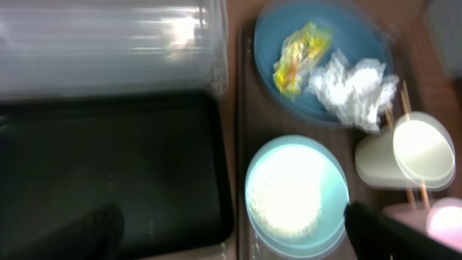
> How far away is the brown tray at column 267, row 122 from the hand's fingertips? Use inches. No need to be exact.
10 in
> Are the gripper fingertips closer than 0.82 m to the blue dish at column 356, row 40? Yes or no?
yes
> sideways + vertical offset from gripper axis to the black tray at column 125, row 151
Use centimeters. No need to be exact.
left: 13 cm, then down: 8 cm
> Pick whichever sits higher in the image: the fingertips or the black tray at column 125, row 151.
the black tray at column 125, row 151
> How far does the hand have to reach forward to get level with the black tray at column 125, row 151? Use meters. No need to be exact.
0.18 m
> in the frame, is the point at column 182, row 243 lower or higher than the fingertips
lower
